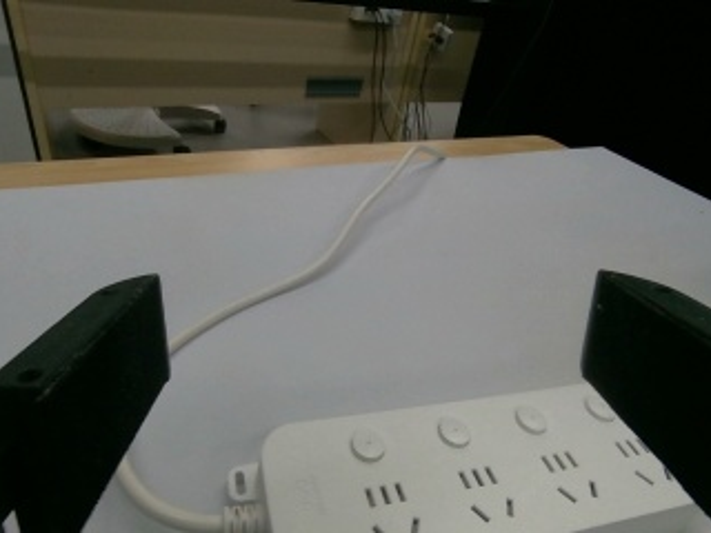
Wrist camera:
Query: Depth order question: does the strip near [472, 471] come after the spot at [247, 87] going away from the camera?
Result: nope
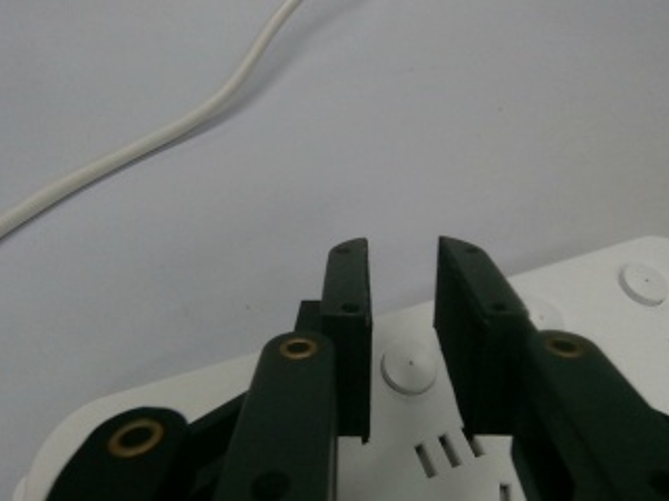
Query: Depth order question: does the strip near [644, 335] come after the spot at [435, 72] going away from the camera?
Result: nope
